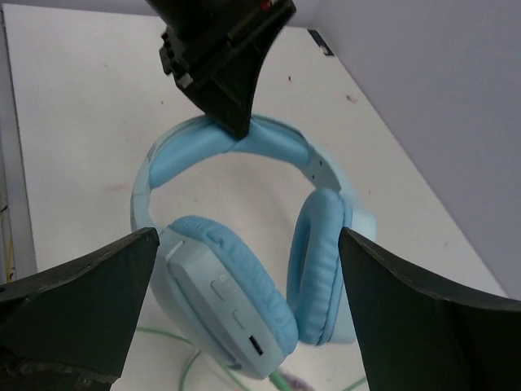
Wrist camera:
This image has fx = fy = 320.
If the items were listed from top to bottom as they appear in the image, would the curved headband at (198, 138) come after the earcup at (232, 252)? no
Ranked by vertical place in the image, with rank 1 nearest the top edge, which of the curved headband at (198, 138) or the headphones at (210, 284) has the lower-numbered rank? the curved headband
